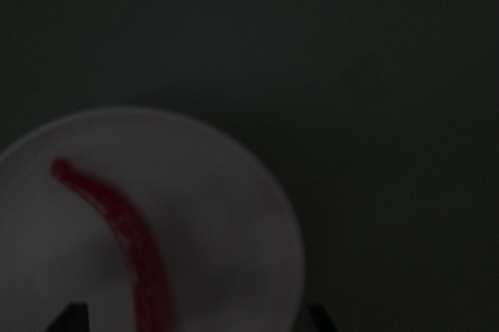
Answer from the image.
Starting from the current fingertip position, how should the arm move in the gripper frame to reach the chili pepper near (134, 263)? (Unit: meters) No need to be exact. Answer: 0.04 metres left, 0.00 metres up and 0.05 metres forward, gripper frame.
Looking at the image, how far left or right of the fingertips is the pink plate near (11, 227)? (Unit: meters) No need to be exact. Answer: 0.11 metres left, more or less.
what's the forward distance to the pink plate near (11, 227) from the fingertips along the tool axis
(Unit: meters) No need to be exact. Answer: That'd be 0.05 metres.
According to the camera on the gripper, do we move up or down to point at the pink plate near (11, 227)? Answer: Up from the camera's view.
